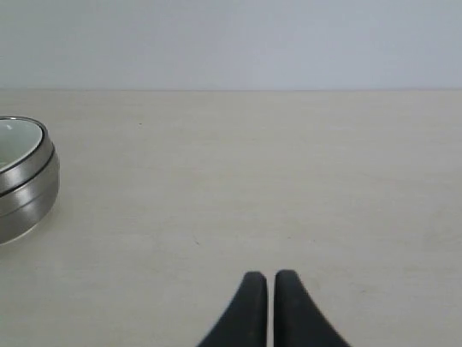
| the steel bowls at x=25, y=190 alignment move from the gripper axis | 20.8 centimetres to the left and 5.7 centimetres down |
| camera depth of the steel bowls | 36.4 centimetres |
